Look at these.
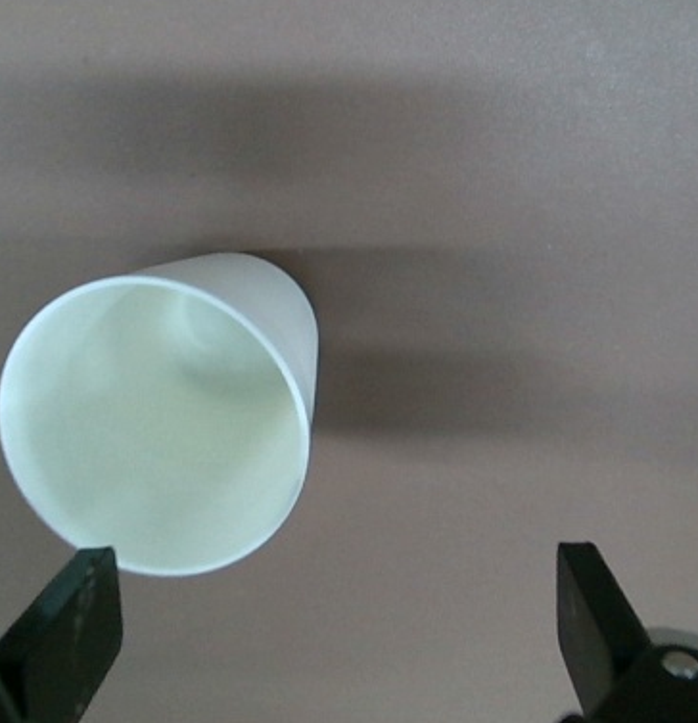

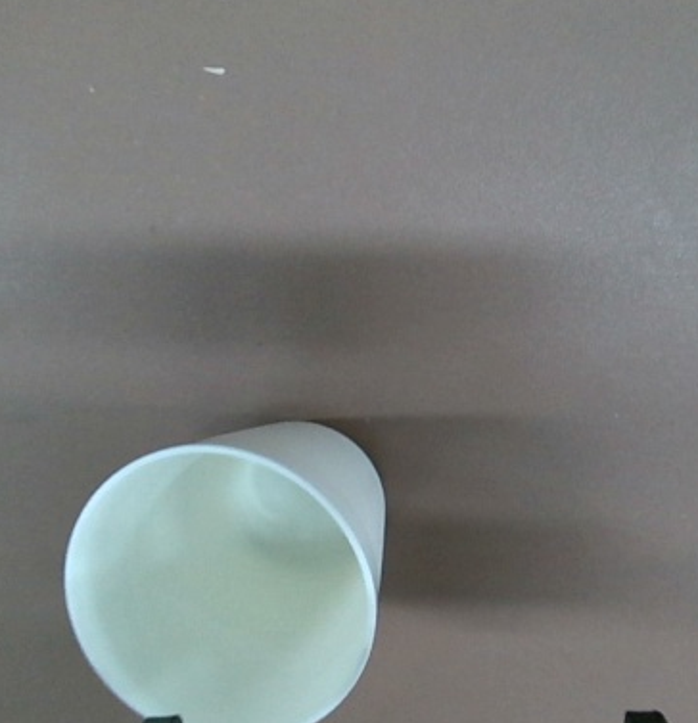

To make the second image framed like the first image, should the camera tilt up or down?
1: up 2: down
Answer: 2: down
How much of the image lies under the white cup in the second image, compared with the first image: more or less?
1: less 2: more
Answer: 1: less
